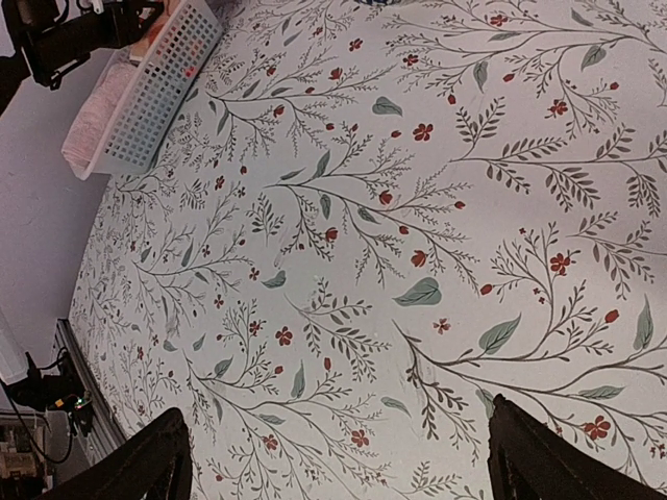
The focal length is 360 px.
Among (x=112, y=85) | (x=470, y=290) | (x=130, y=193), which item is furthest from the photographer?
(x=130, y=193)

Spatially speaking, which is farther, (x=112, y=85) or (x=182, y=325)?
(x=112, y=85)

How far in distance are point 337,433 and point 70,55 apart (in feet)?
1.706

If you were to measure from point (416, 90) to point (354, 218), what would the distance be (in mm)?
122

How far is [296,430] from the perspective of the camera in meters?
0.262

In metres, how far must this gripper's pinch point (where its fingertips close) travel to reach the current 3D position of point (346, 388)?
0.164

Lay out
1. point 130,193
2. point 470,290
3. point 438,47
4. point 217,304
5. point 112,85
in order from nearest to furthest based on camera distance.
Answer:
point 470,290 < point 438,47 < point 217,304 < point 112,85 < point 130,193

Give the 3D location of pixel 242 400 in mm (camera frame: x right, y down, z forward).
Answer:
(-85, 140, 298)

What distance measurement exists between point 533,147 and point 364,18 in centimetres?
23.8

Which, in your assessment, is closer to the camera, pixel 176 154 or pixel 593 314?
pixel 593 314

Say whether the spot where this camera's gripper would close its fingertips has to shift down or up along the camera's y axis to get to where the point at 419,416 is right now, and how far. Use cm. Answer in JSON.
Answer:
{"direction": "down", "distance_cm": 6.0}

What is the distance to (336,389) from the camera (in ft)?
0.831

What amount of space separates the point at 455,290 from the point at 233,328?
0.207 metres

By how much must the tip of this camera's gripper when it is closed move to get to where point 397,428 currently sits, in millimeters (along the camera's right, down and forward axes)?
(42, 72, 128)

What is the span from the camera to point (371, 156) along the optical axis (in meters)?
0.283

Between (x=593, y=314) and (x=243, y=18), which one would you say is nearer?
(x=593, y=314)

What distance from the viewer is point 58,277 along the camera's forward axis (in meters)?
0.634

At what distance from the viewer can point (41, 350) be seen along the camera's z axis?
0.631 meters

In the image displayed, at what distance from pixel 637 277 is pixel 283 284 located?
0.268 meters

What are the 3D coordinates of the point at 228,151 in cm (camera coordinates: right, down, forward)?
(-12.4, -11.3, 39.2)

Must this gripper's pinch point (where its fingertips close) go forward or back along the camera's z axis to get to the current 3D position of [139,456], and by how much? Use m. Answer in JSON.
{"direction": "back", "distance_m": 0.027}

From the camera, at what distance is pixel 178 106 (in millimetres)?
491

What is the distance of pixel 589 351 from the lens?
0.553 feet

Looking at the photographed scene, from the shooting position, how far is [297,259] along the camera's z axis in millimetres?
300

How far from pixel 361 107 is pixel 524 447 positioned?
0.951 ft

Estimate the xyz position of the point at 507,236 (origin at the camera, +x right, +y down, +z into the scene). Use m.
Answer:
(0.112, -0.007, 0.213)

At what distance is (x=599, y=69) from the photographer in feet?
0.628
